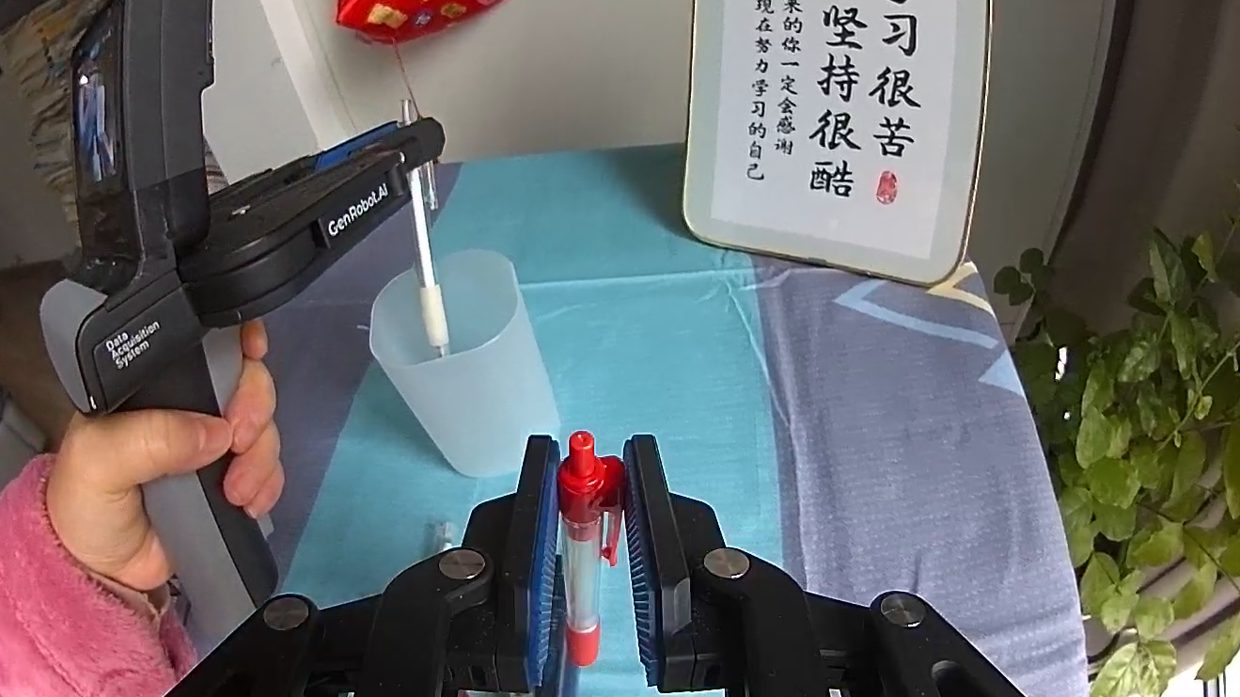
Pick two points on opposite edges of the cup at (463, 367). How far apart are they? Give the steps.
Real size ~ 6.6 cm
Opposite edges: (395, 390), (536, 344)
Apparent size = sqrt((536 - 395)**2 + (390 - 344)**2) = 148 px
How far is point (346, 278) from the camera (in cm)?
44.3
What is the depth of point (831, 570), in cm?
22.3
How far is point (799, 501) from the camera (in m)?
0.252
